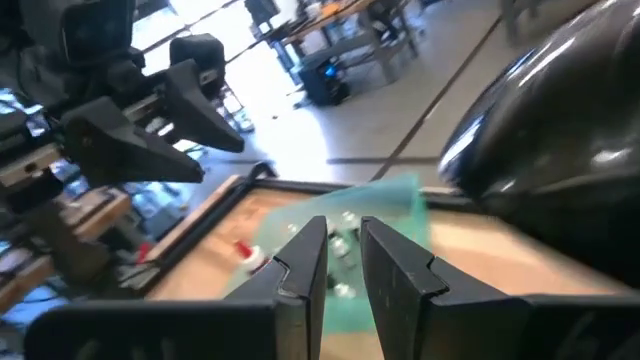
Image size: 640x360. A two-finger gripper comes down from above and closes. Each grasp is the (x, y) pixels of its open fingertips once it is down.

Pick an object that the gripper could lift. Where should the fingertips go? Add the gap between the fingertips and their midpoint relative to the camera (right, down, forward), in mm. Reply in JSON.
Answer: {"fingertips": [[331, 248], [355, 257]], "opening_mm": 50, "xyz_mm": [34, 104, 459]}

